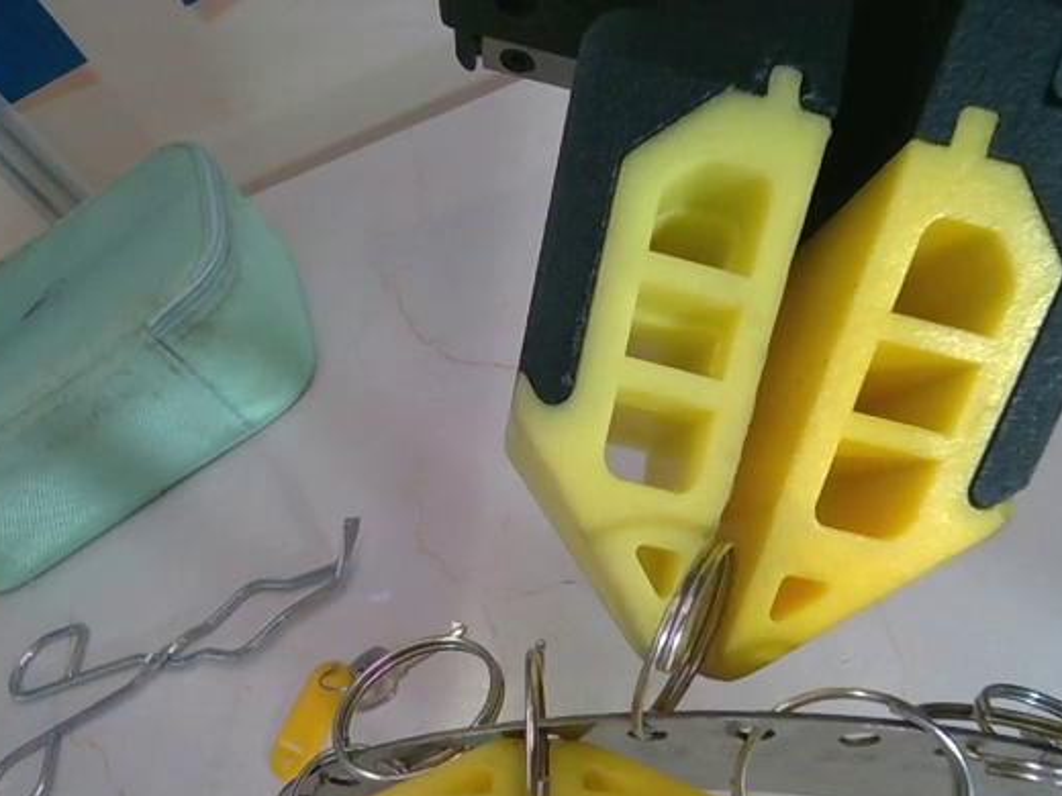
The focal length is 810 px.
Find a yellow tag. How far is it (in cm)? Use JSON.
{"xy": [307, 725], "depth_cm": 31.6}
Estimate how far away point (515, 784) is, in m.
0.080
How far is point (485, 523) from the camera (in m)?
0.345
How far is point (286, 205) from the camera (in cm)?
63.9
